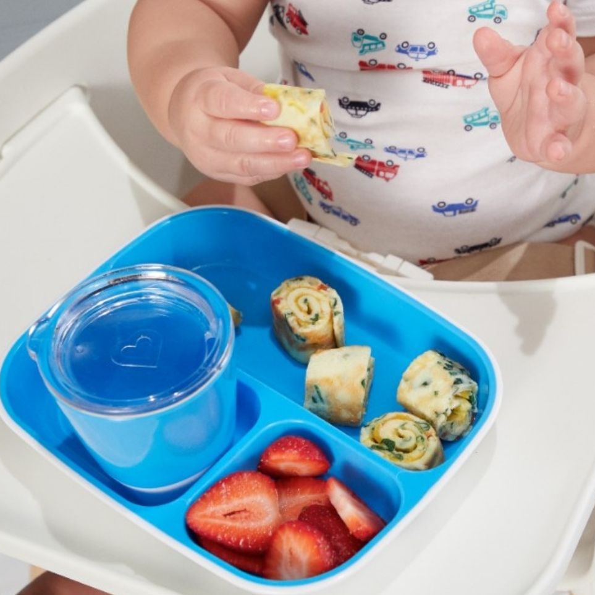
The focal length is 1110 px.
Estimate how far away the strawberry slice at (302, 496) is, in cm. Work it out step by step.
Endpoints: (278, 499), (329, 499)
True span ≈ 2.5 cm
Apparent span = 329 - 278 = 51 px
Distance from the camera = focal length * true span / apparent span = 1110 * 2.5 / 51 = 54.4 cm
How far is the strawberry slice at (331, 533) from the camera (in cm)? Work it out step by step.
Endpoints: (308, 505), (351, 557)
True span ≈ 3.1 cm
Apparent span = sqrt((351 - 308)^2 + (557 - 505)^2) = 67 px
Distance from the camera = focal length * true span / apparent span = 1110 * 3.1 / 67 = 51.4 cm
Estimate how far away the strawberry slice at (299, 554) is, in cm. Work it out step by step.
Endpoints: (265, 556), (336, 556)
True span ≈ 3.3 cm
Apparent span = 336 - 265 = 71 px
Distance from the camera = focal length * true span / apparent span = 1110 * 3.3 / 71 = 51.6 cm
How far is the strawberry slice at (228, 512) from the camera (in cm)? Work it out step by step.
Endpoints: (185, 515), (281, 515)
True span ≈ 4.5 cm
Apparent span = 281 - 185 = 96 px
Distance from the camera = focal length * true span / apparent span = 1110 * 4.5 / 96 = 52.0 cm
